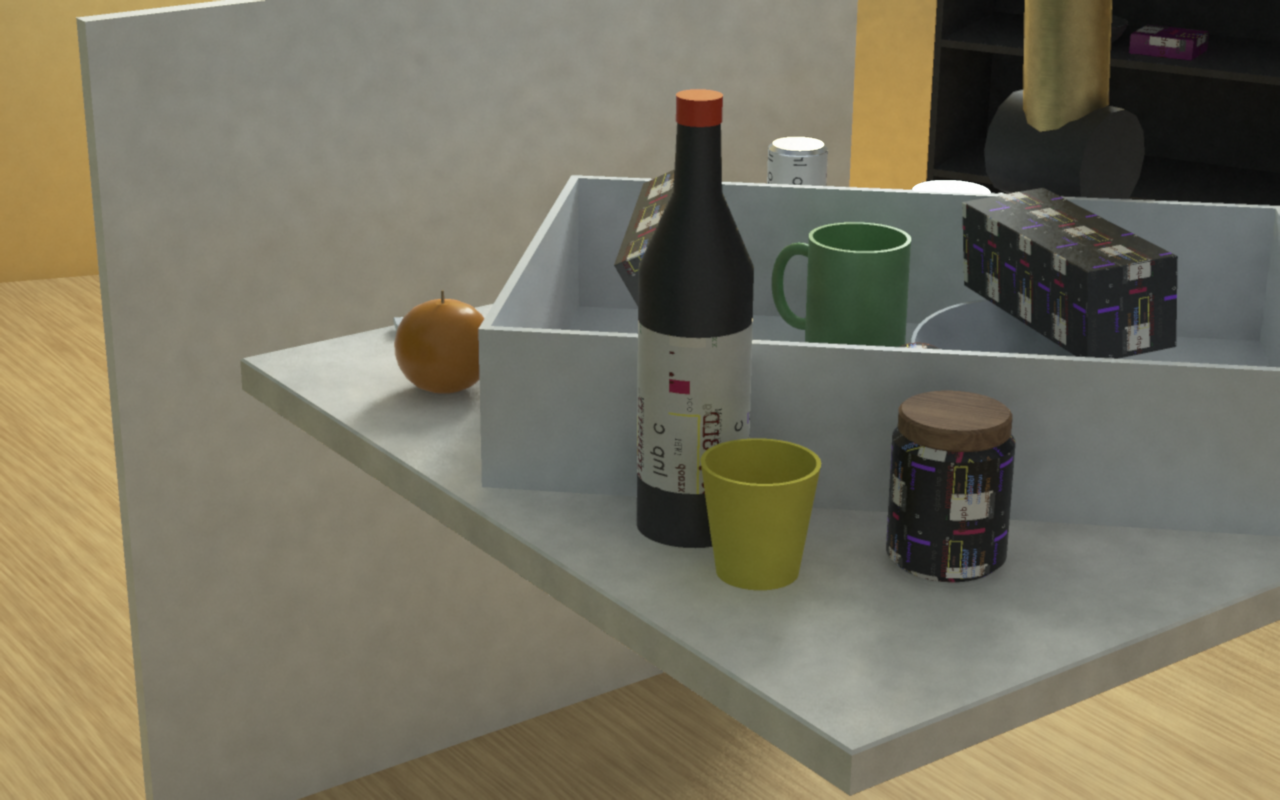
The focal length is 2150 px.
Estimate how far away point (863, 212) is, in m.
1.829
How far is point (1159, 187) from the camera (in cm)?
305.6
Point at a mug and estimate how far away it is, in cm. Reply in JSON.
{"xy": [850, 285], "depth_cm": 169.9}
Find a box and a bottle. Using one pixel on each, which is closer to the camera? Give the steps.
Box: pixel (1070, 274), depth ≈ 155.9 cm
Bottle: pixel (691, 334), depth ≈ 138.6 cm
Comparison: 138.6 < 155.9
Closer: bottle
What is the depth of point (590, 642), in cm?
244.6
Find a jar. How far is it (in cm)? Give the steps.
Position in the image: (950, 486)
Edge pixels: (943, 581), (957, 391)
Size in pixels = √((957 − 943)² + (581 − 391)²) = 191 px
Actual size ≈ 12.5 cm
Distance from the camera = focal length × actual size ÷ size in pixels = 2150 × 12.5 ÷ 191 = 140.7 cm
